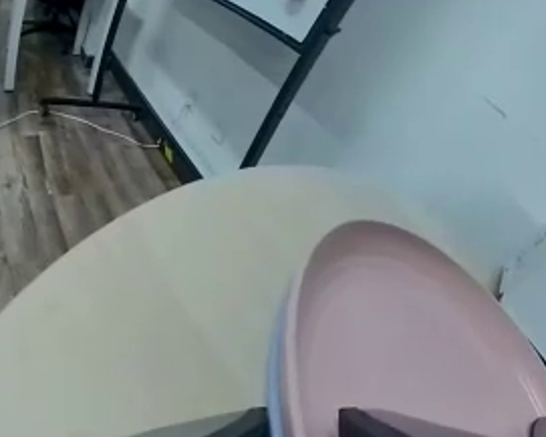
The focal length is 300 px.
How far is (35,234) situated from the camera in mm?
904

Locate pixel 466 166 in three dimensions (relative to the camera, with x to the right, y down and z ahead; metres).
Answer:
(0.459, -0.137, 0.652)

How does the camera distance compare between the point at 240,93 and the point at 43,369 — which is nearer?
the point at 43,369

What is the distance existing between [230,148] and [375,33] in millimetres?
678

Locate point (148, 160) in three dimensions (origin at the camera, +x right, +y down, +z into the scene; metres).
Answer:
(-0.632, -0.304, 1.513)

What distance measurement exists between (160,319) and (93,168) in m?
1.402

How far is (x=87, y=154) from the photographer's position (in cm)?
133.2

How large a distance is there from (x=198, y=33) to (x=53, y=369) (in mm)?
1594

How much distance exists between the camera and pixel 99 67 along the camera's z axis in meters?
1.441

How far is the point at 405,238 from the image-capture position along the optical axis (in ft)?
0.620

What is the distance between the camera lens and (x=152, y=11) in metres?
1.672

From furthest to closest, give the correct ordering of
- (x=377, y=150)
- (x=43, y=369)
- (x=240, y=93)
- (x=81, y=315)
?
(x=240, y=93), (x=377, y=150), (x=81, y=315), (x=43, y=369)

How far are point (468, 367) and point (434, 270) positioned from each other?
72 millimetres

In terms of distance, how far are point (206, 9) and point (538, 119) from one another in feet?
4.577

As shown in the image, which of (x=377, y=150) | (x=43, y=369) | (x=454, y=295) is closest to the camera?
(x=43, y=369)

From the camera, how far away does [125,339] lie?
4.31 inches

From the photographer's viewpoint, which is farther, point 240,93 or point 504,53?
point 240,93

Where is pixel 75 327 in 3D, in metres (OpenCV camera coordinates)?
(-0.077, 0.040, 0.103)

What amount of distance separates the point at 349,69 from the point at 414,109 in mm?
241

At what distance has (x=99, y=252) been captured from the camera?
133 millimetres

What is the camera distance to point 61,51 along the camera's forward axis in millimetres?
2021

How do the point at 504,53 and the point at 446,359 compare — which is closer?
the point at 446,359

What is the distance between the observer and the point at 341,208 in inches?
11.96
